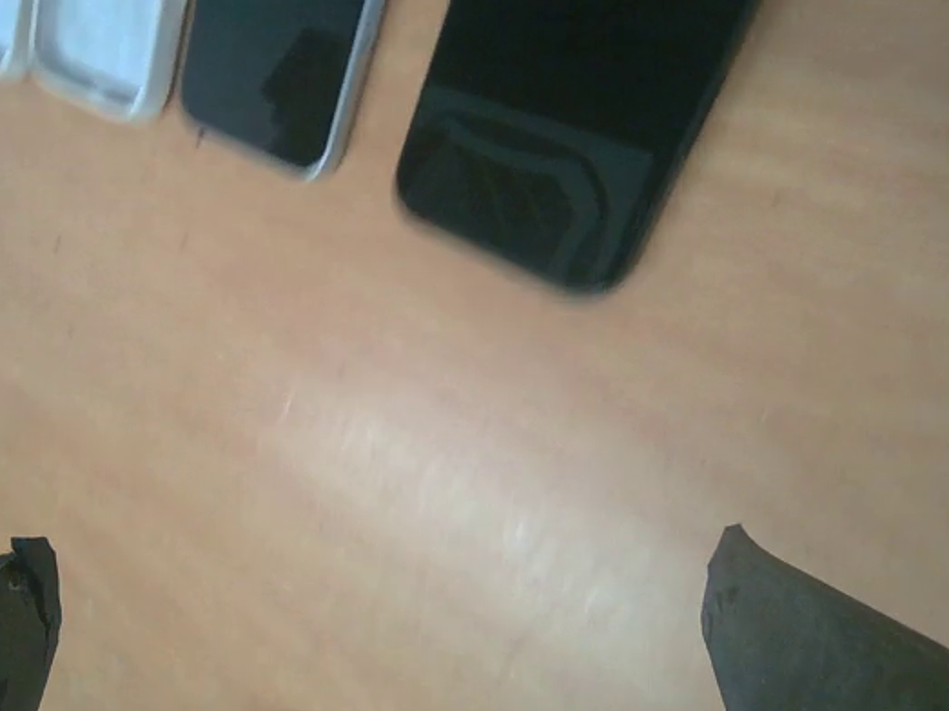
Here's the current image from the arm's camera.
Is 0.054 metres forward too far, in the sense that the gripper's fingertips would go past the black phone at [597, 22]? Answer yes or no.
no
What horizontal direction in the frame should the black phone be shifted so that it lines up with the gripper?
left
